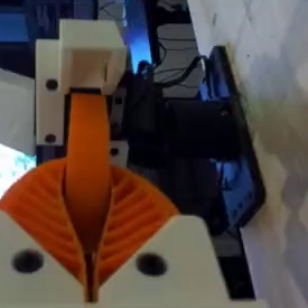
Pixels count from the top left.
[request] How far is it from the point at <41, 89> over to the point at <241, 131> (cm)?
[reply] 22.7 centimetres
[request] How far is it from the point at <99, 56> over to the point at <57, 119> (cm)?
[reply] 8.8 centimetres
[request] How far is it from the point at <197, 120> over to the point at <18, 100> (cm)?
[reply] 19.2 centimetres
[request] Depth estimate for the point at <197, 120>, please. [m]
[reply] 0.427 metres
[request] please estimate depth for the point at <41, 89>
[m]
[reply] 0.259 metres
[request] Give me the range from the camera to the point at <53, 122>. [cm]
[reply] 27.3 centimetres
